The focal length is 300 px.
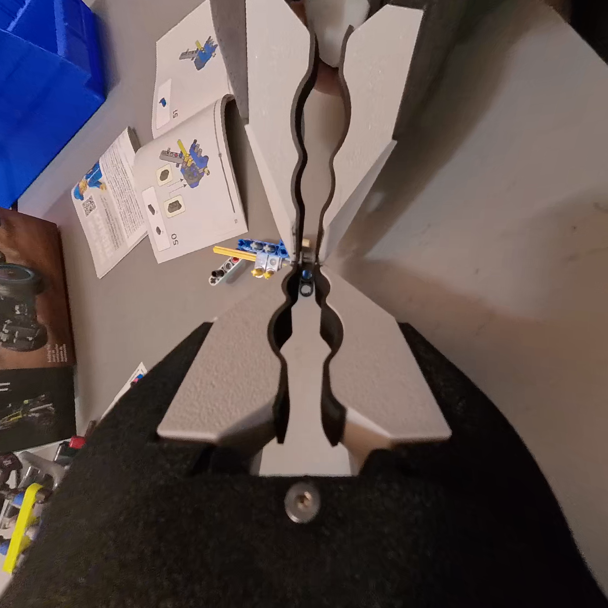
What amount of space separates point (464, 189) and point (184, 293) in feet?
0.712

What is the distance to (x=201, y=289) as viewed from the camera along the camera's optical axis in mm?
243

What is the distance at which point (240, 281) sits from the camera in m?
0.226

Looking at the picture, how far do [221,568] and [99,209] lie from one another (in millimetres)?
374

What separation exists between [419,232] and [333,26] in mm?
104

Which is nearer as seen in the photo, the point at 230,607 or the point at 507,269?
the point at 230,607

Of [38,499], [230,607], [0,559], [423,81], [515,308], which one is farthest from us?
[0,559]

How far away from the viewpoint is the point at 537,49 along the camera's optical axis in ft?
0.500

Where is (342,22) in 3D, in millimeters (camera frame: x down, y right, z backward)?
(-117, 16, -120)

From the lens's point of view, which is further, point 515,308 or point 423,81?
point 515,308

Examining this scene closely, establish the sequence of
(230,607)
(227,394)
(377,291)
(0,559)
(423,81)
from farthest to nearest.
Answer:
(0,559) > (377,291) > (423,81) > (227,394) > (230,607)

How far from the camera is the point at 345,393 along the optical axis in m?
0.074

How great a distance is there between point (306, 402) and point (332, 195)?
0.124m

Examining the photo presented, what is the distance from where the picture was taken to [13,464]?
0.220m

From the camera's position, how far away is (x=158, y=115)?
29.5cm

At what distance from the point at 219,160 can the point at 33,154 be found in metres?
0.348

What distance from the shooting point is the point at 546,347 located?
13.6 centimetres

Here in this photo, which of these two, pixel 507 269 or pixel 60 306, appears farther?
pixel 60 306

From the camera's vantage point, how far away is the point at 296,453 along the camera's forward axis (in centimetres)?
18.6

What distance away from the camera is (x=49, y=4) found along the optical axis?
396 millimetres

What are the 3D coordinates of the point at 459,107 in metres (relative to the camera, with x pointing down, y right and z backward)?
(-0.113, 0.089, -0.167)

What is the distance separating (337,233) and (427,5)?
85 millimetres

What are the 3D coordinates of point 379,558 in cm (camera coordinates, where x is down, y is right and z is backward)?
(3.8, 1.1, -4.4)
